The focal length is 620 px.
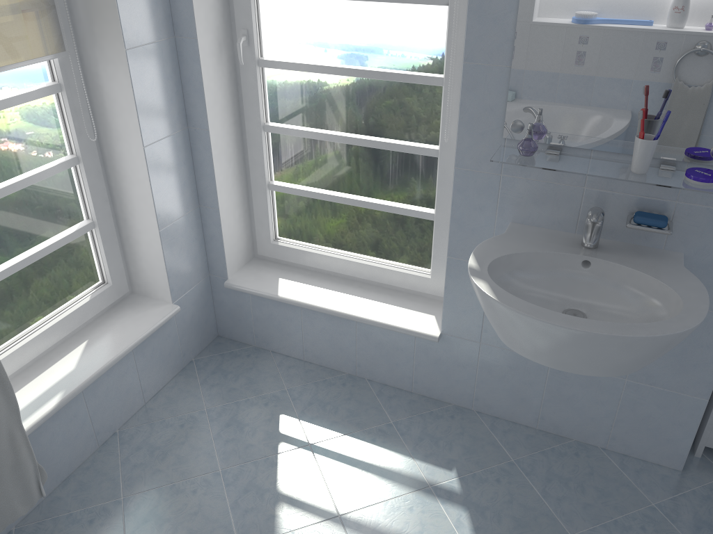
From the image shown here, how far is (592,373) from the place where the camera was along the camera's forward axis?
5.40 ft

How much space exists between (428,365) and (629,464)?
799 millimetres

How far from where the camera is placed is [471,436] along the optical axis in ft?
7.68

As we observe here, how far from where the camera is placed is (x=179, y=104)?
231 cm

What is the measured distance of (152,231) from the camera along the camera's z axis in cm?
237

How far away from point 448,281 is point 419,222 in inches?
11.9

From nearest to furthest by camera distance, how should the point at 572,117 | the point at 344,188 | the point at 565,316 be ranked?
the point at 565,316 → the point at 572,117 → the point at 344,188

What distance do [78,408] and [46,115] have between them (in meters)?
1.00

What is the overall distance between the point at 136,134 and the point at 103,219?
0.38 m

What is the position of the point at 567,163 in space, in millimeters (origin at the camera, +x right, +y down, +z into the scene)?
(597, -294, 1744)

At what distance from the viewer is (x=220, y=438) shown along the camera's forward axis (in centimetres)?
233

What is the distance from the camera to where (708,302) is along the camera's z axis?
1603 mm

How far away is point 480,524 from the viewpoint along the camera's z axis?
2.01 m

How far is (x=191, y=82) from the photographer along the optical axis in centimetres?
228

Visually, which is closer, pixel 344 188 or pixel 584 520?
pixel 584 520

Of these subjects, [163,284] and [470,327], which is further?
[163,284]

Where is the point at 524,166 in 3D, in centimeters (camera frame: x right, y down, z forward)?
(47, -28, 173)

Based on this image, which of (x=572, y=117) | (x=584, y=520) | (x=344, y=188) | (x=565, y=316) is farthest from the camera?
(x=344, y=188)

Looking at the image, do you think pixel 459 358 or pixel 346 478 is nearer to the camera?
pixel 346 478

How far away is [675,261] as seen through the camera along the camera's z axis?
179 cm

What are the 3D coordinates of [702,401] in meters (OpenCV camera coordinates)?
(1.14, 0.44, 2.03)

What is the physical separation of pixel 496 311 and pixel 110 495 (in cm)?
146

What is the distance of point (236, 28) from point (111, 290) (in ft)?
3.70
